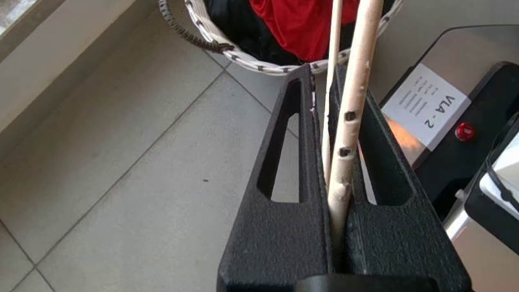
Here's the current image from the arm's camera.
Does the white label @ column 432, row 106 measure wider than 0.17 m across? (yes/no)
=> no
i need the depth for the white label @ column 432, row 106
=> 67.7 cm
